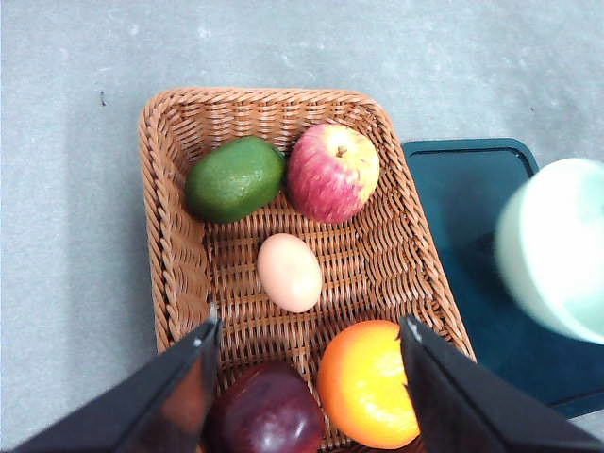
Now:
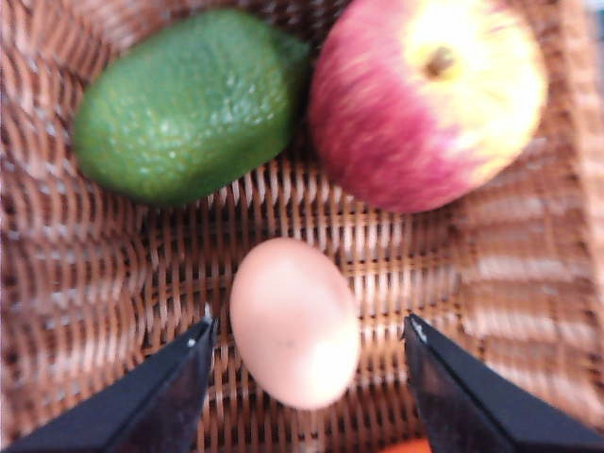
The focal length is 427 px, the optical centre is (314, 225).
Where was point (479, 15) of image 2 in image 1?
[353, 135]
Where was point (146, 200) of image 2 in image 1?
[218, 214]
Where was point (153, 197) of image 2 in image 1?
[223, 210]
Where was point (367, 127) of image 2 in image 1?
[317, 172]
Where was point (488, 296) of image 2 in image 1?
[380, 263]
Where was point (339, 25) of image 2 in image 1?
[301, 139]
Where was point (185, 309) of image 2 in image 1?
[228, 282]
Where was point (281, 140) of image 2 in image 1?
[277, 189]
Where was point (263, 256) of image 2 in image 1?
[273, 240]
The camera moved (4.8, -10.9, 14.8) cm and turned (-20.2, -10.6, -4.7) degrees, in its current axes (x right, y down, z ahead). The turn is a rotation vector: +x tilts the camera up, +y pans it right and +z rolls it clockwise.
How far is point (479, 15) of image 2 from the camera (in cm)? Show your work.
In image 1: (353, 135)
Lens distortion: small
Without the rotation = (353, 135) rotated by (20.2, 10.6, 4.7) degrees = (465, -43)
Parallax in y = -43 - 15 = -58 px
Pixels from centre = -43 - 225 = -268 px
Depth = (focal length × move down - pixels from centre × move ahead) / parallax = (427 × (-10.9) - (-268) × 14.8) / (-58) = (-4654.3 - (-3966.4)) / (-58) = -687.9 / (-58) = 11.9 cm
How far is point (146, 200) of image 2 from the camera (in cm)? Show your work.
In image 1: (218, 214)
Lens distortion: small
Without the rotation = (218, 214) rotated by (20.2, 10.6, 4.7) degrees = (303, 52)
Parallax in x = 303 - 146 = 157 px
Pixels from centre = 303 - 314 = -11 px
Depth = (focal length × move right - pixels from centre × move ahead) / parallax = (427 × 4.8 - (-11) × 14.8) / 157 = (2049.6 - (-162.8)) / 157 = 2212.4 / 157 = 14.1 cm
